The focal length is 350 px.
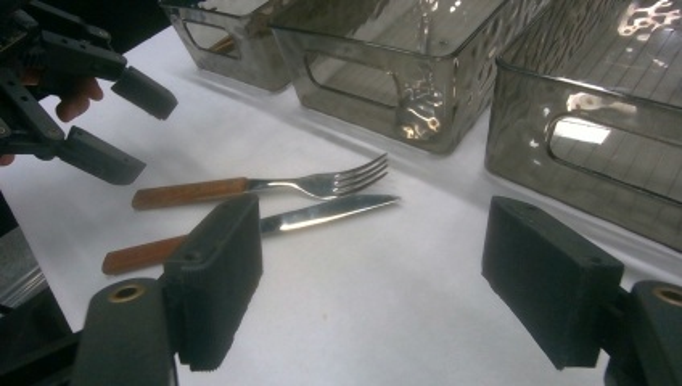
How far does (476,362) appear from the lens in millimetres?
161

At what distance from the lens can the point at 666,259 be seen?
17.0cm

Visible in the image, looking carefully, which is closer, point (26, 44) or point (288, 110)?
point (26, 44)

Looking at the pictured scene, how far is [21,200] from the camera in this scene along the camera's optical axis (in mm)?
321

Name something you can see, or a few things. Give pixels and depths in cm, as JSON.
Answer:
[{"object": "fork", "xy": [266, 187], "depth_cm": 25.8}, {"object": "knife", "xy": [322, 213], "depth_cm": 23.3}]

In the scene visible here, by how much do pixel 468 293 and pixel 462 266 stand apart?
0.02 meters

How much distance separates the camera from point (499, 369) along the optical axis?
15.7 cm

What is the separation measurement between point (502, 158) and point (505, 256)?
5.30 inches

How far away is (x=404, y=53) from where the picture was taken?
7.77 inches

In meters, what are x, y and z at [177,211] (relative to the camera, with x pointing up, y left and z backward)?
(-0.014, 0.124, -0.266)

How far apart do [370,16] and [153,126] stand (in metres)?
0.24

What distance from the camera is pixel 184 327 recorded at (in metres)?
0.07

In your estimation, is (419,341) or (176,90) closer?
(419,341)

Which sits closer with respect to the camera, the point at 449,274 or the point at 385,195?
the point at 449,274

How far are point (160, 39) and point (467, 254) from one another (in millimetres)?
508

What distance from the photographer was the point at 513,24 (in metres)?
0.23

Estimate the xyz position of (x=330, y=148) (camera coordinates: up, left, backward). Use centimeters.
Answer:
(3.5, 0.8, -27.5)

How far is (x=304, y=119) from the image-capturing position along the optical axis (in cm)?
30.5
